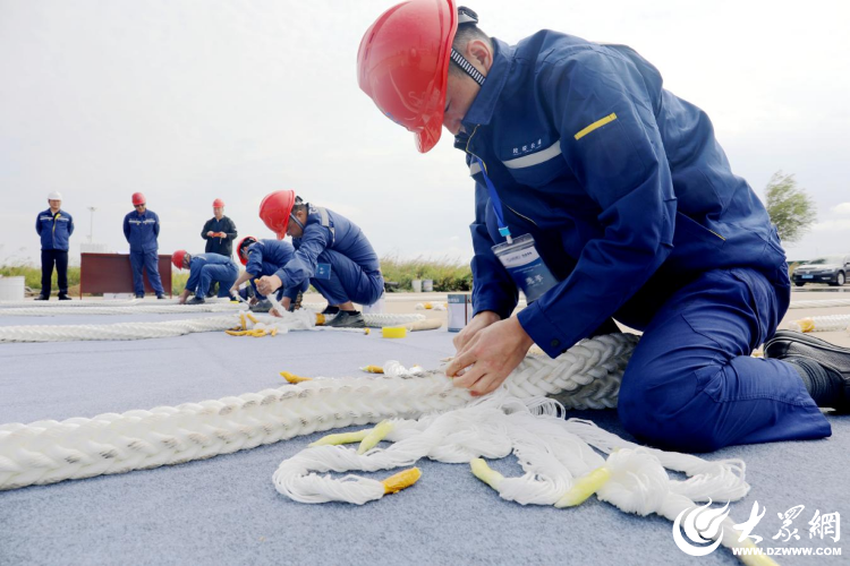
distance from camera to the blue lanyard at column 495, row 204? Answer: Approximately 1060 millimetres
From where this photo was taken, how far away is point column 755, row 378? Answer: Approximately 850 millimetres
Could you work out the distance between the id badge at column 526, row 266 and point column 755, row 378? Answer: Approximately 425 millimetres
